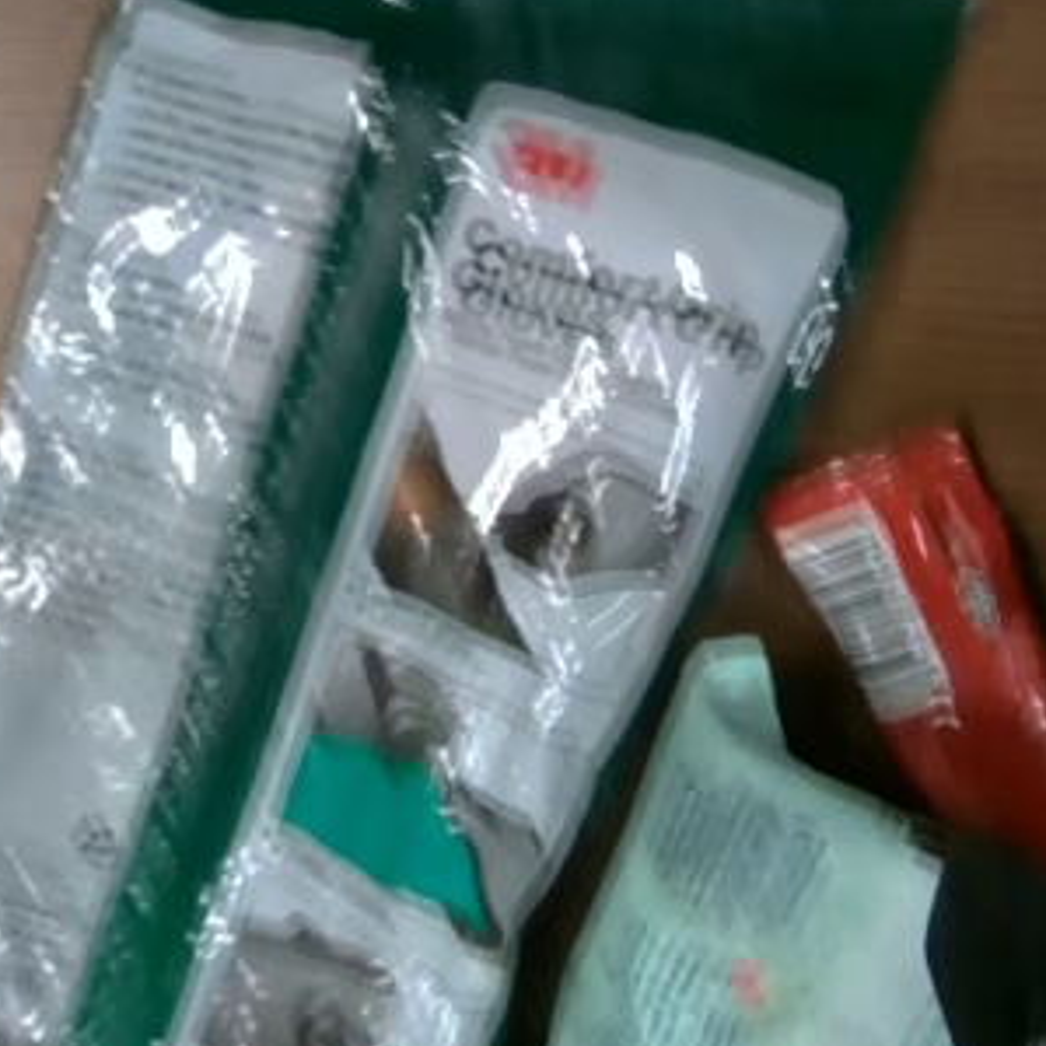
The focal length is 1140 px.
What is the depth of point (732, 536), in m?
0.182
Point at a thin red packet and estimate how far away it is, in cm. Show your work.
Location: (890, 533)
Edge pixels: (874, 717), (1040, 634)
Span in the image = sqrt((1040 - 874)**2 + (717 - 634)**2) = 186 px
Real span ~ 2.9 cm
Depth = focal length * real span / span in the image = 1140 * 2.9 / 186 = 17.8 cm
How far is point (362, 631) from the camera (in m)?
0.197
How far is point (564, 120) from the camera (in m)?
0.182
